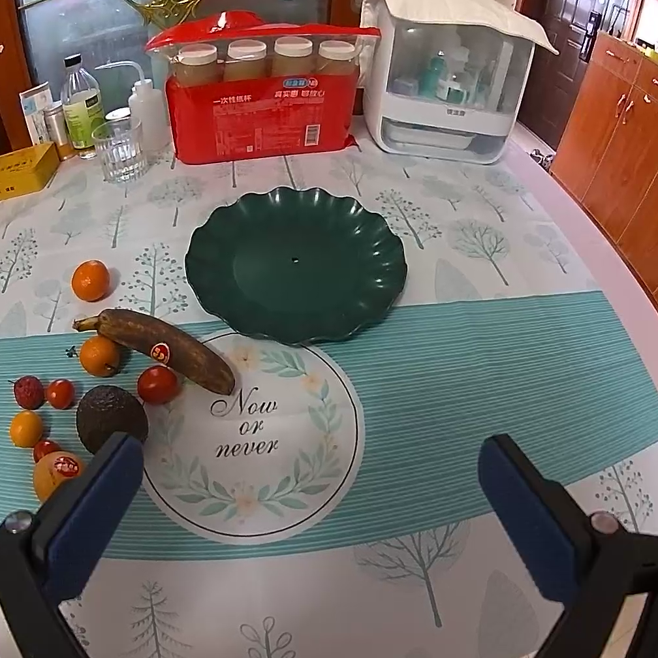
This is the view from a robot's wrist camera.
Prompt: From the camera's view, compared with the avocado, is the plate @ (296, 269) right or left?
Response: Right

Prompt: In the picture, would the plate @ (296, 269) be moved right or left to get to the banana?
Response: Left

Prompt: To place the yellow tin @ (12, 175) at the banana, which direction across the image would it travel, left or right?
Response: Right

Prompt: does moving the avocado to the plate @ (296, 269) mean bringing it closer to the camera or farther from the camera?
Response: Farther

